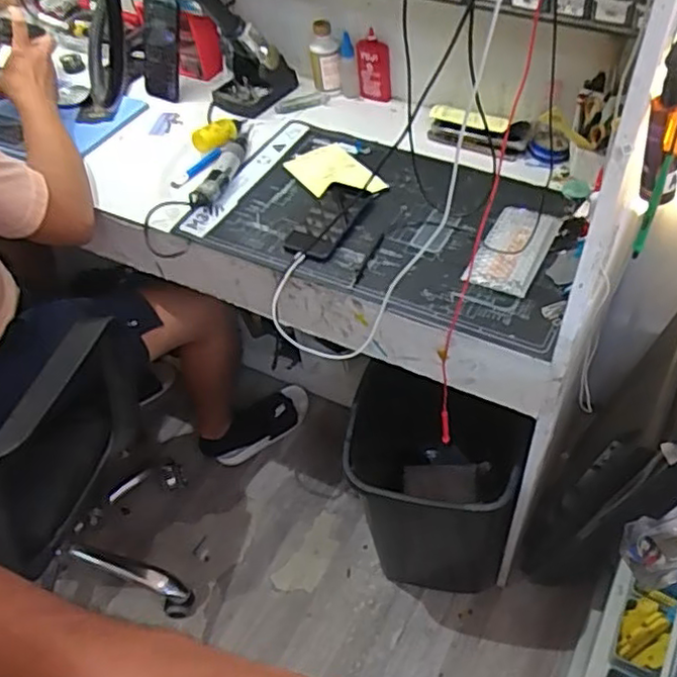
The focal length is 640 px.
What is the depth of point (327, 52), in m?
1.131
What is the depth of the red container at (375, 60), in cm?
113.1
